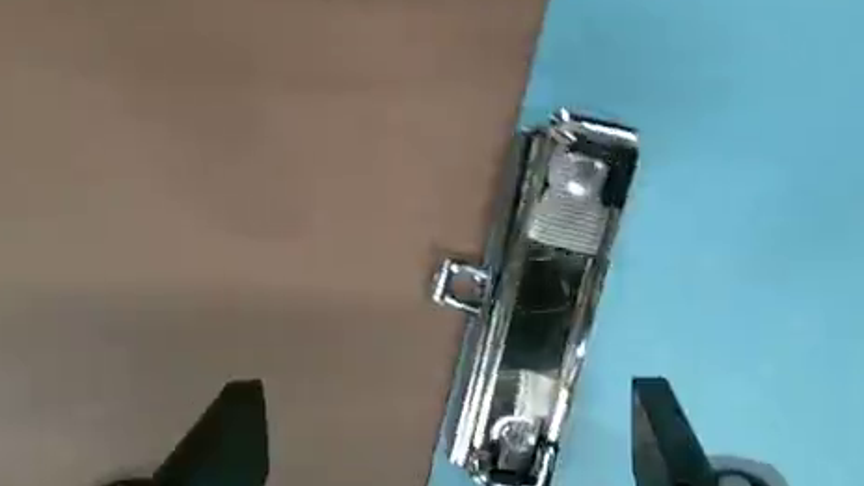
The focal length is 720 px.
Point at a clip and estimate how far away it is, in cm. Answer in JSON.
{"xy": [548, 306], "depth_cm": 17.4}
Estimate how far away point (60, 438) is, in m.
0.190
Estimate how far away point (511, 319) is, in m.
0.176
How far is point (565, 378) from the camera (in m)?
0.179
